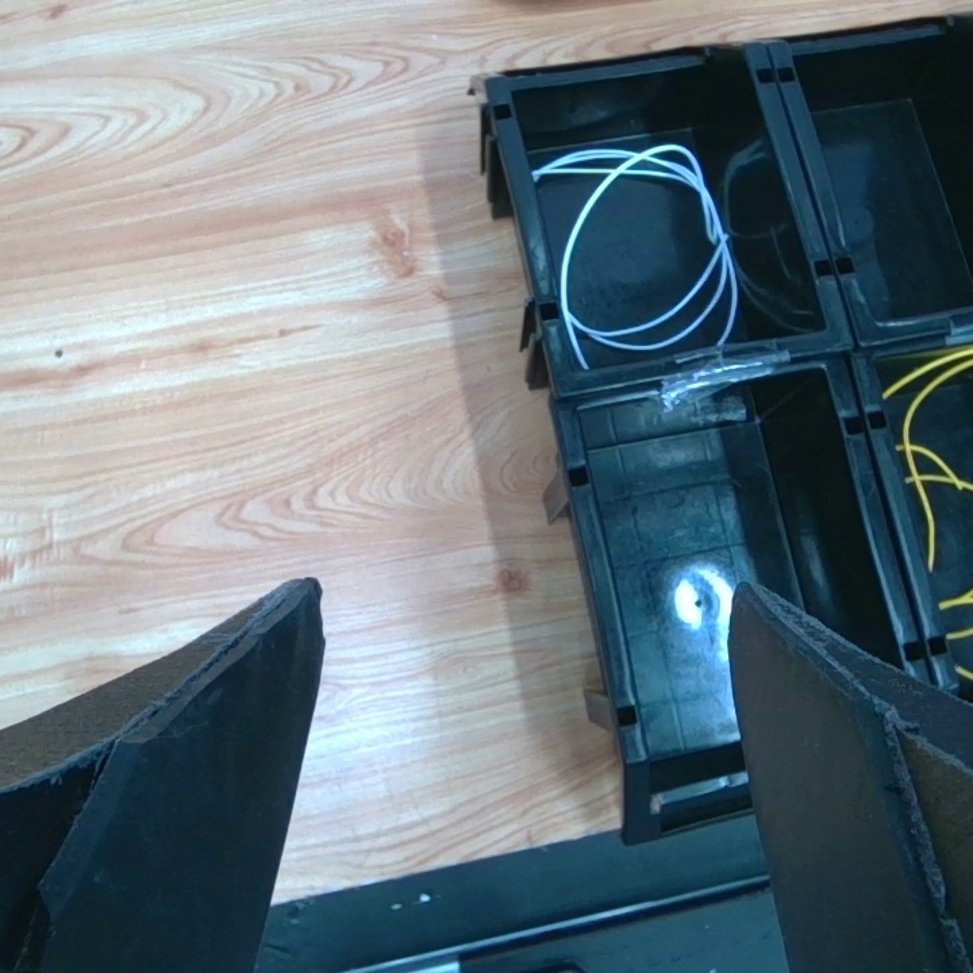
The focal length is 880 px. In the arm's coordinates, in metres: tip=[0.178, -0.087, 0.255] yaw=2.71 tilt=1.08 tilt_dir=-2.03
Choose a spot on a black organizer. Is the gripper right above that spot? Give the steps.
Black organizer: at (934, 146)
Going straight down, the gripper lands at: (493, 647)
Offset right in the picture ≈ 0.219 m
Offset up in the picture ≈ 0.254 m
Picture right, in the arm's axes = (cos(yaw), sin(yaw)) = (cos(2.71), sin(2.71)) = (-0.908, 0.418)
Picture up, in the arm's axes = (-sin(yaw), cos(yaw)) = (-0.418, -0.908)
Move = offset right × picture right + offset up × picture up = 0.219 × (-0.908, 0.418) + 0.254 × (-0.418, -0.908) = (-0.305, -0.139) m
Target = tip + move = (0.178, -0.087) + (-0.305, -0.139) = (-0.127, -0.226) m
Length of the move = √((-0.305)² + (-0.139)²) = 0.335 m
Lined up (within 0.02 m)? 0.335 ≥ 0.02, so no
